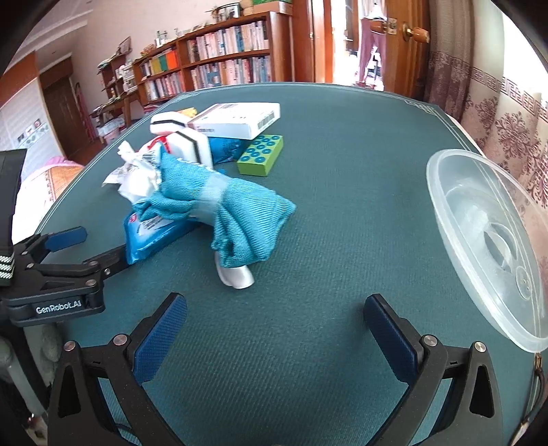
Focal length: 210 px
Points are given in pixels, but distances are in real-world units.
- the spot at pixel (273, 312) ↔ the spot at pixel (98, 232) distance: 21 cm.
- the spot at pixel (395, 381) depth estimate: 8 cm.
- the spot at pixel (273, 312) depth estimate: 12 cm.
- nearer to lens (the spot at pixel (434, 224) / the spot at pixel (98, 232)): The spot at pixel (434, 224).
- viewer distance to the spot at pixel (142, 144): 31 cm.
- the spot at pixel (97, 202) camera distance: 21 cm.
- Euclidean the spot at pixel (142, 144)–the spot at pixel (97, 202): 15 cm.
